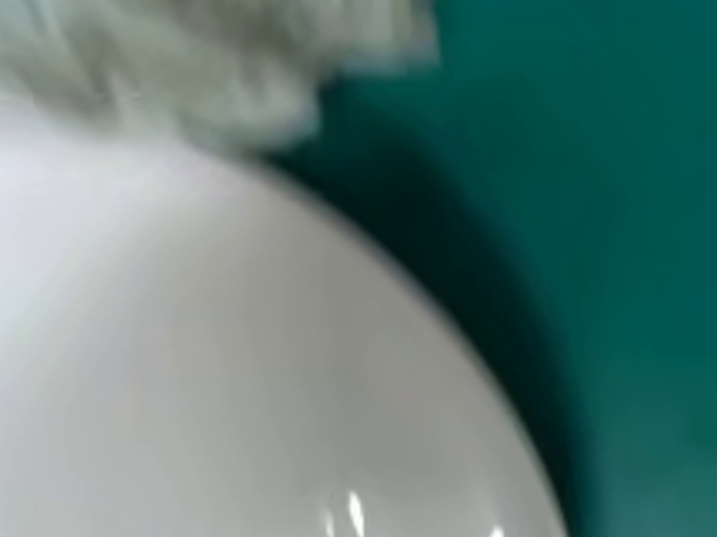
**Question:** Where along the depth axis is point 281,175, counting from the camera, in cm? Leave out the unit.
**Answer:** 19.2

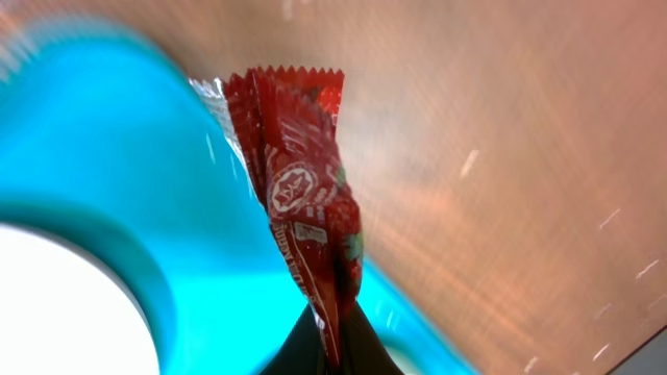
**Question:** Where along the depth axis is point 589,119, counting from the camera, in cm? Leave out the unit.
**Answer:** 26.1

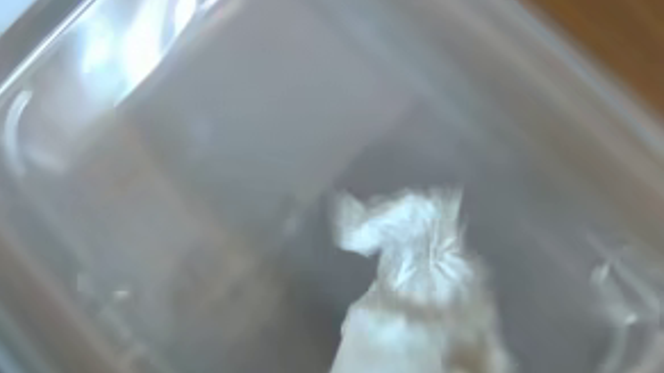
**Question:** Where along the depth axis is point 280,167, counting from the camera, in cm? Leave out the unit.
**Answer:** 33.9

